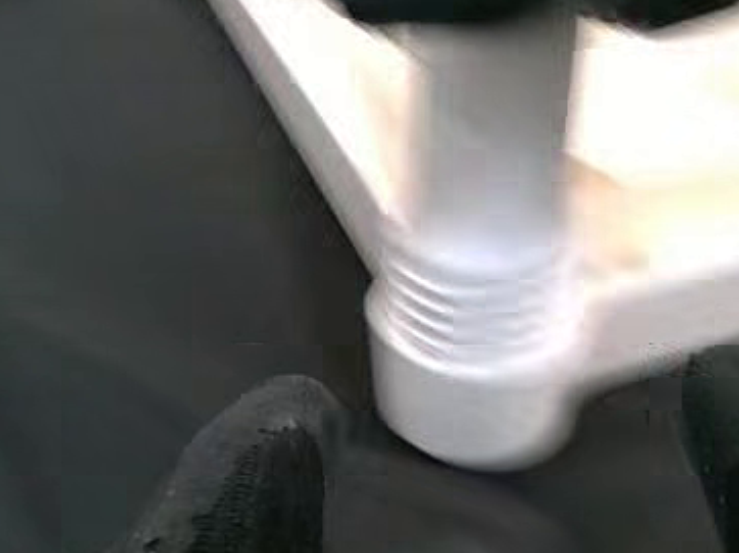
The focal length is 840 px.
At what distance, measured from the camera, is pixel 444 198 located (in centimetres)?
19.4

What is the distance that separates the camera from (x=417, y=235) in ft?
0.68

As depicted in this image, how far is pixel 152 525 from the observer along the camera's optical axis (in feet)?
0.24

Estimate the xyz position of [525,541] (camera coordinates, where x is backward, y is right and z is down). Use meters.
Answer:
(-0.215, 0.041, 0.070)

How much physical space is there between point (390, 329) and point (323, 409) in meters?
0.12

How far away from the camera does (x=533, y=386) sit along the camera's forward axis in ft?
0.70

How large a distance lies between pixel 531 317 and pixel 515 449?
4.5cm

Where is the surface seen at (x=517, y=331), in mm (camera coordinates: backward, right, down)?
(-206, 37, 13)

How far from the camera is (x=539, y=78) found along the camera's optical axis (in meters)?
0.17

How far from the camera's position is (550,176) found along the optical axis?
188mm

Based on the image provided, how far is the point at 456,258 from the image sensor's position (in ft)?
0.65

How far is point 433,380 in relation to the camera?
21.7 cm

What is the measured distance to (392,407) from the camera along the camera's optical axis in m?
0.24

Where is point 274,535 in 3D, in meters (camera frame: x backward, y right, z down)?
(-0.074, -0.008, 0.023)

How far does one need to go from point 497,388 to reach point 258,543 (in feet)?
0.49

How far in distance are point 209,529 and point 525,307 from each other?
5.63 inches
